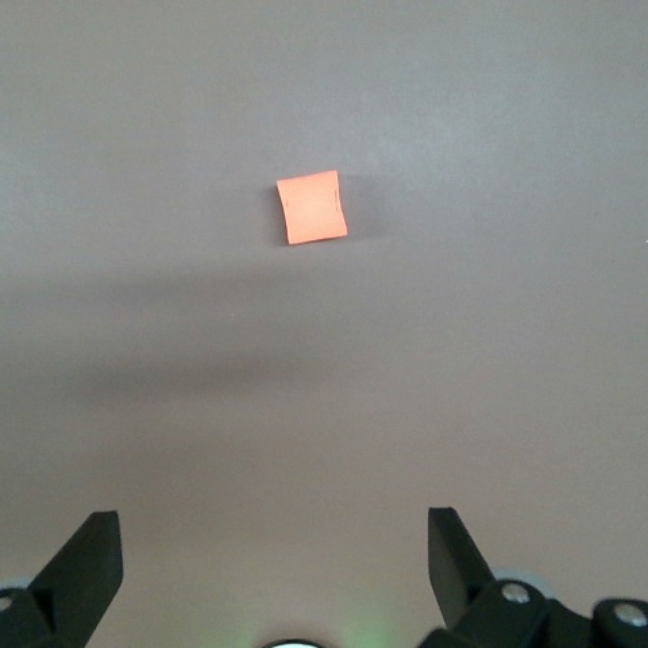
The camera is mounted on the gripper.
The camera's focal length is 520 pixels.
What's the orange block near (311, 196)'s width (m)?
approximately 0.057 meters
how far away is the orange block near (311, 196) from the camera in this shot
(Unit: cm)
approximately 52.2 centimeters
